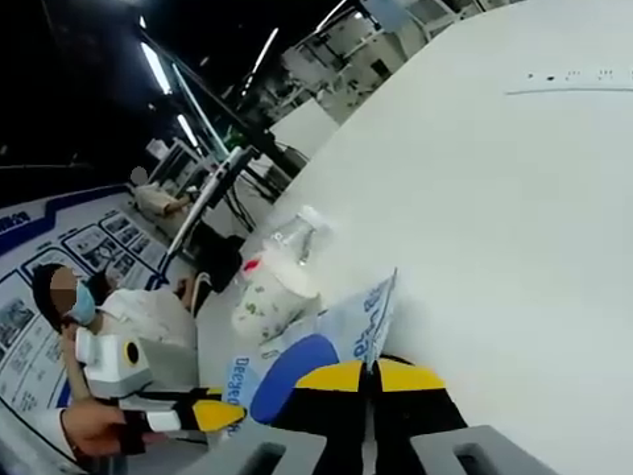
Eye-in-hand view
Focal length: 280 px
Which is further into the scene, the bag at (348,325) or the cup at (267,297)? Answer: The cup.
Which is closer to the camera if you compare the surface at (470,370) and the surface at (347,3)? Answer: The surface at (470,370).
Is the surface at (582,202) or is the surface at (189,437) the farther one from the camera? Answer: The surface at (189,437).
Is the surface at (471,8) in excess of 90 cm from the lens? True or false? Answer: True.
